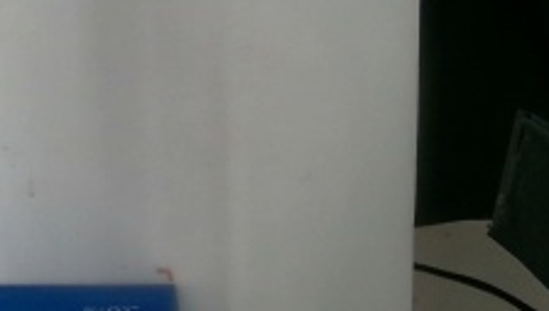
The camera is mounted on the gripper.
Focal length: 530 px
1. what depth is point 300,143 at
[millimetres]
305
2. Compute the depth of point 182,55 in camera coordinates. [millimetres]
283
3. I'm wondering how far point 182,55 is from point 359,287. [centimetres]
17.3
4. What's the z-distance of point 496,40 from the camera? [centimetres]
42.0
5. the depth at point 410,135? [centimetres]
31.0
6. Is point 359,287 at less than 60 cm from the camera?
yes
